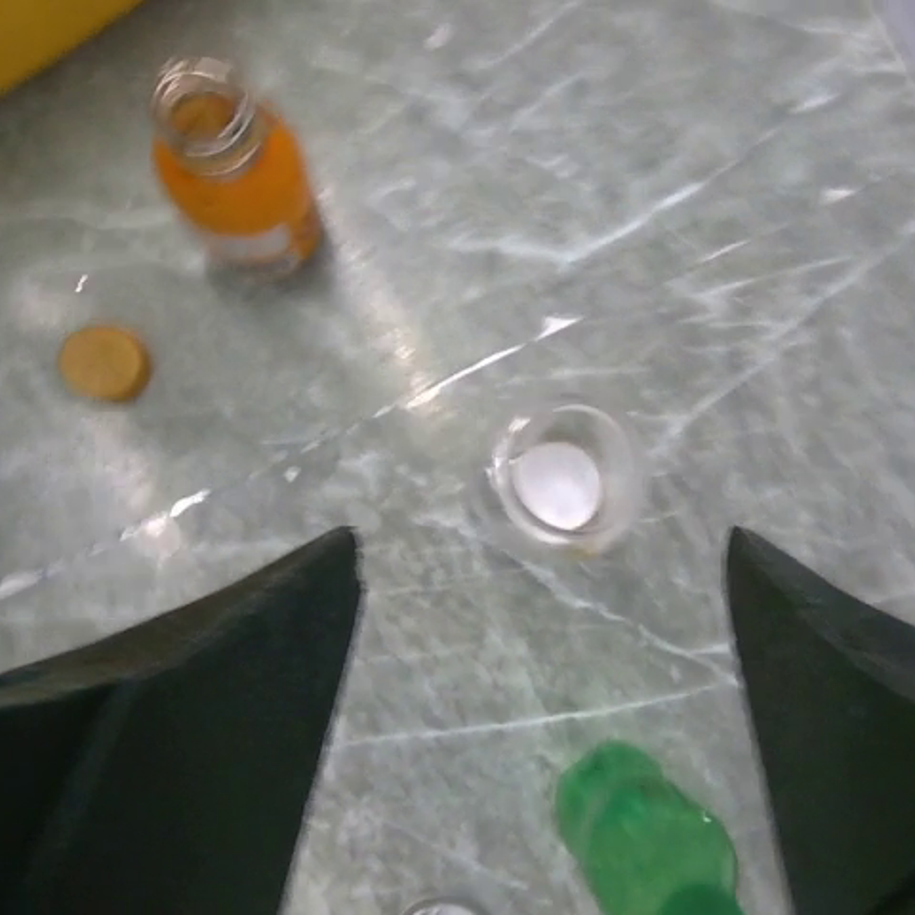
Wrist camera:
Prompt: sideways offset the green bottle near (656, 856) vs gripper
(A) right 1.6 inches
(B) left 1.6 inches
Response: (A) right 1.6 inches

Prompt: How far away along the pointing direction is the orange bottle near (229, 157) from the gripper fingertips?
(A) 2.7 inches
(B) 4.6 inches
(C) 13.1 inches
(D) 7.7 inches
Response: (D) 7.7 inches

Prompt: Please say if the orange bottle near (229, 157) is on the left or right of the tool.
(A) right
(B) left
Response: (B) left

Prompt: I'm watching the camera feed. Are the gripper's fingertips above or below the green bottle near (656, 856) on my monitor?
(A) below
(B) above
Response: (B) above

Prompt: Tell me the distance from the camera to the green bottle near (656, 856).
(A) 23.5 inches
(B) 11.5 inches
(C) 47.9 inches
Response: (B) 11.5 inches

